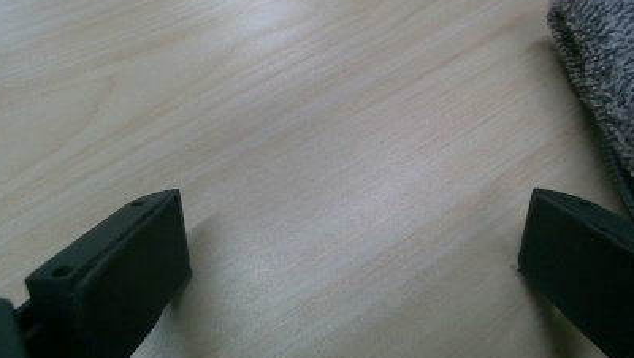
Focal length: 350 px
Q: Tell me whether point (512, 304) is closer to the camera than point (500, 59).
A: Yep
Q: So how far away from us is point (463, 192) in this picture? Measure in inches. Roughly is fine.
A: 4 in
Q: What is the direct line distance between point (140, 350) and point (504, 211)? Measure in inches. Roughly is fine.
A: 4 in
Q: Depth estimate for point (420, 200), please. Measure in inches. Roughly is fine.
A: 4 in
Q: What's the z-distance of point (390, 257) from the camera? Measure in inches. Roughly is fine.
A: 4 in
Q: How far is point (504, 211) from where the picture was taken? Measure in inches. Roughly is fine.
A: 4 in
